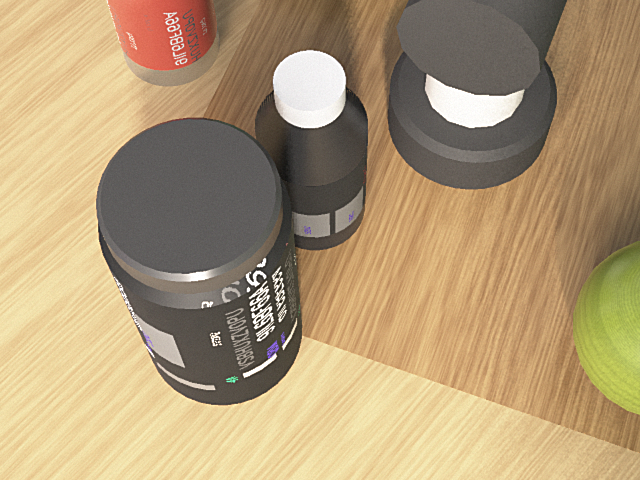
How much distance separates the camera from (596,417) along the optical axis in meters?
0.498

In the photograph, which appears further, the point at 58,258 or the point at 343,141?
the point at 58,258

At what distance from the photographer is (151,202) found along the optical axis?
0.390 m

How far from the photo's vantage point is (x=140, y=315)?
42.0cm

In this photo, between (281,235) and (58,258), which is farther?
(58,258)

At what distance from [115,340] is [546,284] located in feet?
0.687

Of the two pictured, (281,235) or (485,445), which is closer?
(281,235)

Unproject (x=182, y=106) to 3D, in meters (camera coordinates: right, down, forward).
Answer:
(-0.073, -0.071, 0.576)

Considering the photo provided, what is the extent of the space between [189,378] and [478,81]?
0.179 metres

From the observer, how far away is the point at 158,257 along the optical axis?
380 mm

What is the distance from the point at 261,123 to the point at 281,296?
8.6 cm

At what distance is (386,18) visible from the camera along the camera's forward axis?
599mm

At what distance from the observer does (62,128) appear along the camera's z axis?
57.2cm

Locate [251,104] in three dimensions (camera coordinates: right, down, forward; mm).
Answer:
(-36, -72, 576)

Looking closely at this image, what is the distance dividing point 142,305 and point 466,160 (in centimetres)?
19.1

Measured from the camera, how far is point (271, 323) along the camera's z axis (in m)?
0.438

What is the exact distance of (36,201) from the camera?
0.553 m
